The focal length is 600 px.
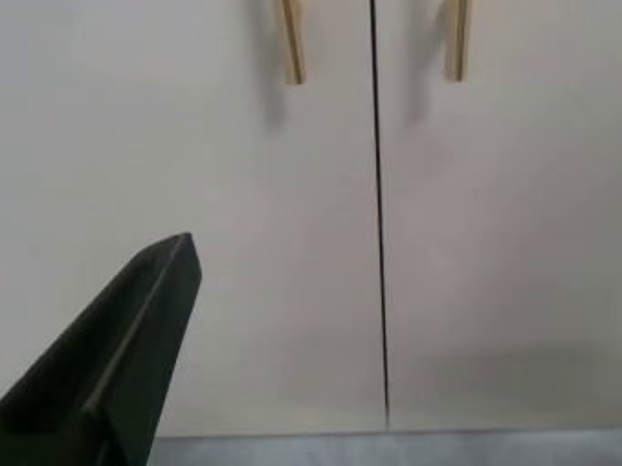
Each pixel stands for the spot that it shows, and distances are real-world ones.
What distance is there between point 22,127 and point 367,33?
0.19 m

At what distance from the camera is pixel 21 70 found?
31.6cm

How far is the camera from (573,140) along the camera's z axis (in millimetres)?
335

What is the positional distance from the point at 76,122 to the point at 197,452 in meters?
0.57

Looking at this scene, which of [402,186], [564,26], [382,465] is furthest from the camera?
[382,465]

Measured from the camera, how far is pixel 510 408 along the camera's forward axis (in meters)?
0.58

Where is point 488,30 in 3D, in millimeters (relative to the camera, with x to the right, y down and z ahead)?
(87, -99, 289)

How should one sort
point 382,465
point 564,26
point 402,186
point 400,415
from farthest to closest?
point 382,465 > point 400,415 > point 402,186 > point 564,26

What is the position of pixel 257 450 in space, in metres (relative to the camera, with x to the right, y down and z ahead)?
(-0.070, 0.290, 0.786)

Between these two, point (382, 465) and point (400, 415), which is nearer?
point (400, 415)

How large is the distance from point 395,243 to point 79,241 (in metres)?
0.21

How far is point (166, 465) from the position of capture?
781mm

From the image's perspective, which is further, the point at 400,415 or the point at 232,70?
the point at 400,415

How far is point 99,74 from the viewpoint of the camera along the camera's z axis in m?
0.32

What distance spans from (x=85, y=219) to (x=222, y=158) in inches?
4.15

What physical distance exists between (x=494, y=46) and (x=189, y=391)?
40.8 cm

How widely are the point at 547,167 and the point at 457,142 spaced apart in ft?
0.20

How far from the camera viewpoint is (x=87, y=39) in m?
0.30

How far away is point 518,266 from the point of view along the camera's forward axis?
41.9 centimetres

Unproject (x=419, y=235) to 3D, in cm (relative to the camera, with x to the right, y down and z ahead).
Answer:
(7.4, 0.2, 39.7)

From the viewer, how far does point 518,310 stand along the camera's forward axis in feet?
1.50

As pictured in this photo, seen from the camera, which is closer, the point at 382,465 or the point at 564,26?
the point at 564,26

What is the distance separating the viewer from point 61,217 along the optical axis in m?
0.39
